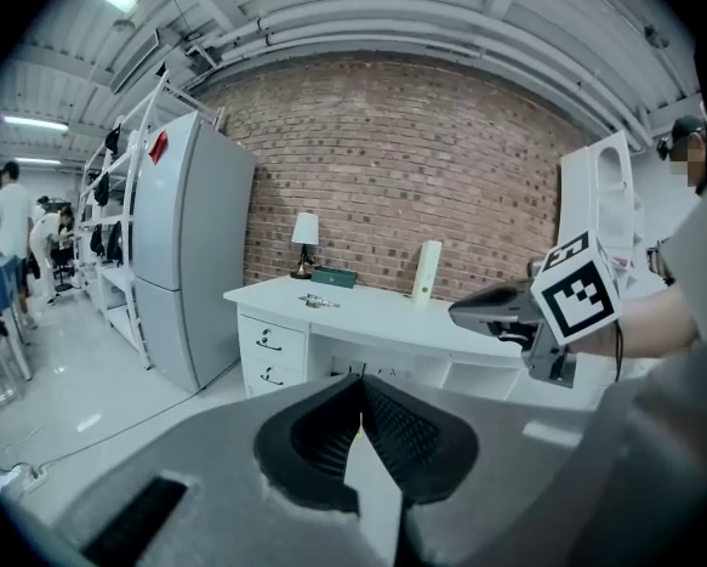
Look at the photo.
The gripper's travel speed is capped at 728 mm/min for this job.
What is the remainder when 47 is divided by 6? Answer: The remainder is 5.
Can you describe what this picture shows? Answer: A wide-angle view from a gripper shows a white desk with a few items on it, a tall fridge and shelving to the left, people in the background, and a second gripper with a patterned marker cube on the right.
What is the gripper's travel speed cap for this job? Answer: The travel speed is capped at 728 mm/min.
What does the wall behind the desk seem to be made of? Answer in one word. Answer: Brick
depth from camera for the spot at (516, 249)
(in m) Format: JSON Answer: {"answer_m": 0.954}
Tell me the distance from the viewpoint to the lamp @ (303, 239). (in m) Format: JSON Answer: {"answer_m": 1.010}
How far does the camera sit from the spot at (320, 362)? (in m) Format: JSON Answer: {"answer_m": 0.862}
Next, the distance between the lamp @ (303, 239) and the spot at (320, 362). (in m) Format: JSON Answer: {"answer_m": 0.669}
